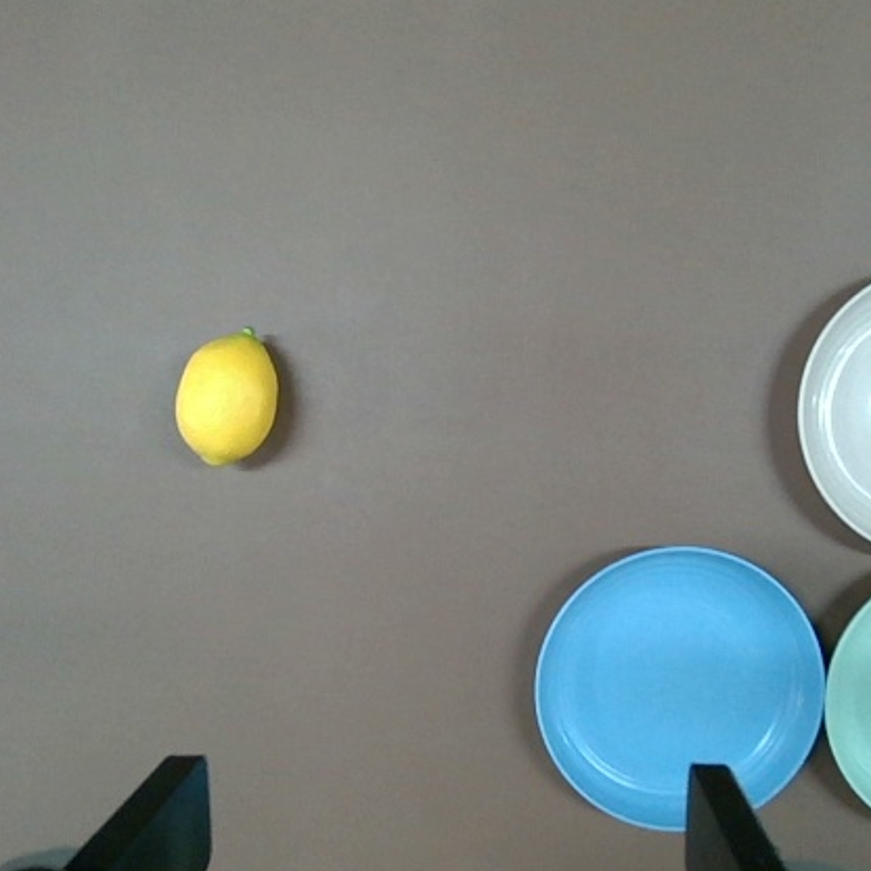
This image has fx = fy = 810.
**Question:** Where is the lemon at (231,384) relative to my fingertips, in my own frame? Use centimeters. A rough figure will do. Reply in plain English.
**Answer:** 16 centimetres to the left, 10 centimetres up and 35 centimetres forward to reach the lemon at (231,384).

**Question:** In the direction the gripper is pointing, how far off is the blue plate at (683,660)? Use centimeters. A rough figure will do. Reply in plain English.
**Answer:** Approx. 40 centimetres.

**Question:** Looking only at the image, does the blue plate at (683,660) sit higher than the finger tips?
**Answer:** Yes.

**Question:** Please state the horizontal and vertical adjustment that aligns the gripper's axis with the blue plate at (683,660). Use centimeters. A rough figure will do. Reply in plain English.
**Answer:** In the tool frame, pointing the fingers straight at the blue plate at (683,660) calls for a shift of 14 centimetres to the right and 9 centimetres down.

